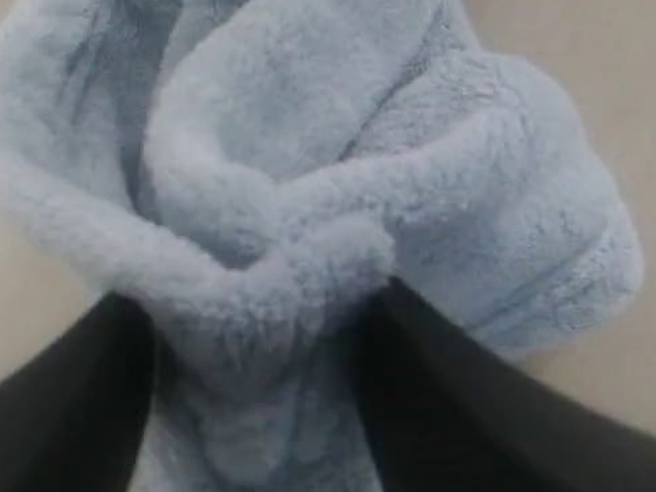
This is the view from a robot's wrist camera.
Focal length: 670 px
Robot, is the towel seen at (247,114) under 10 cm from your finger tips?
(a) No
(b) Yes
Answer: b
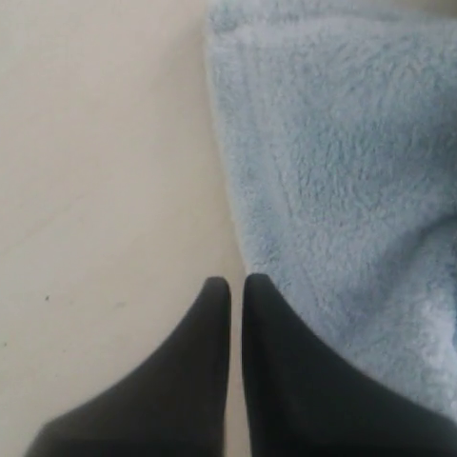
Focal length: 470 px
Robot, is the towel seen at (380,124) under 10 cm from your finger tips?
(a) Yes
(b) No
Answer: a
